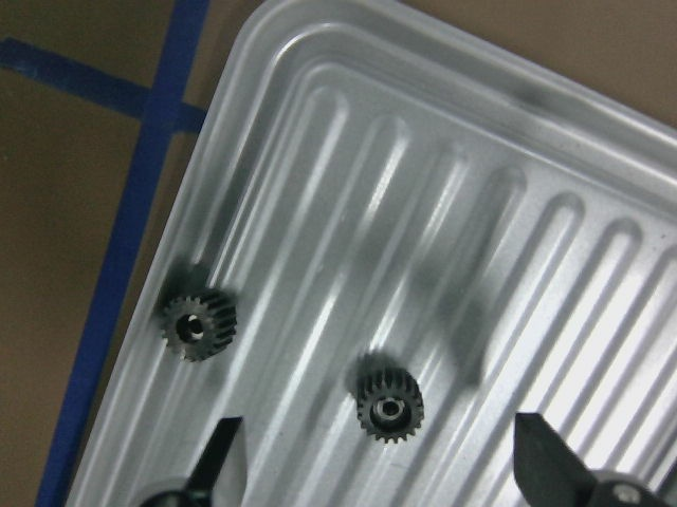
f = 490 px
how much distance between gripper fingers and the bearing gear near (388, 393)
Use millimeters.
14 mm.
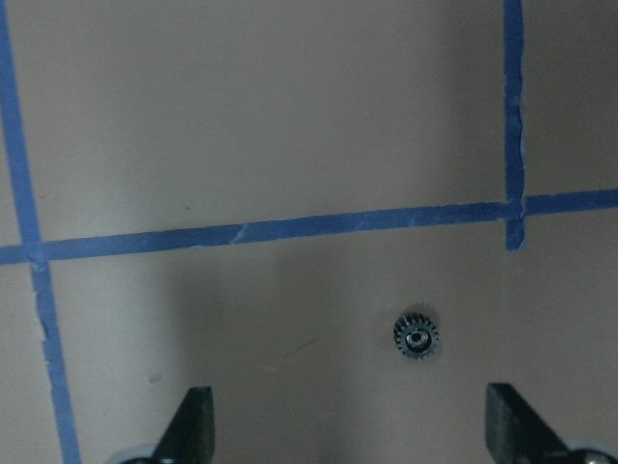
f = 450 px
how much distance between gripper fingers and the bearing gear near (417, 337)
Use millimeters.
84 mm.
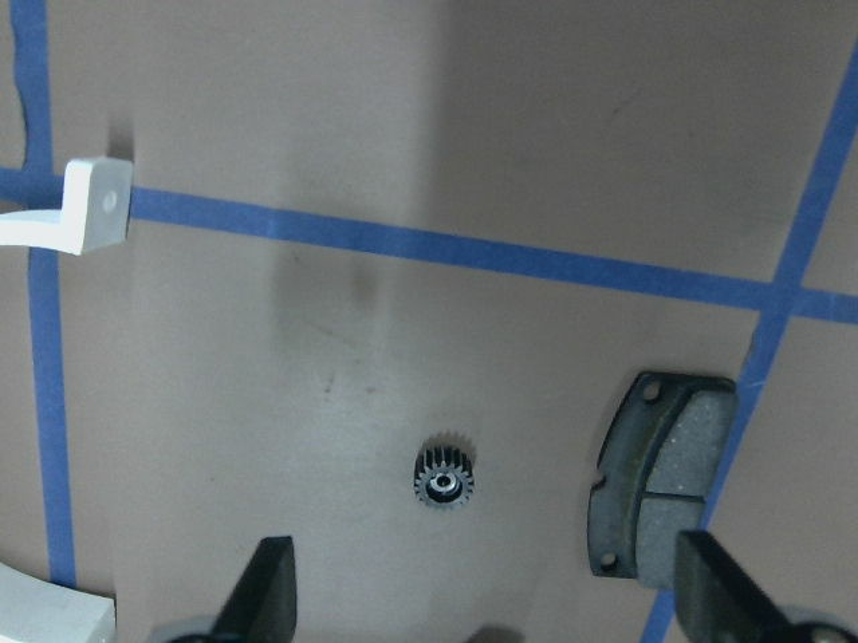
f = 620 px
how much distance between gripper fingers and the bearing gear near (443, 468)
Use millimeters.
60 mm.
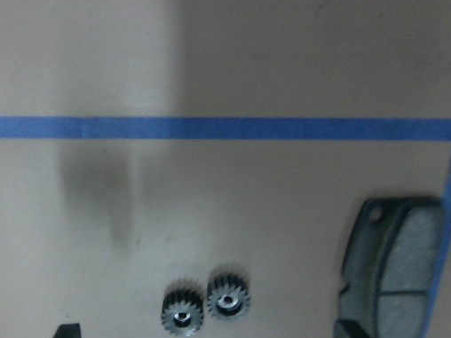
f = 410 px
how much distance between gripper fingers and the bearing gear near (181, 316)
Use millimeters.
55 mm.
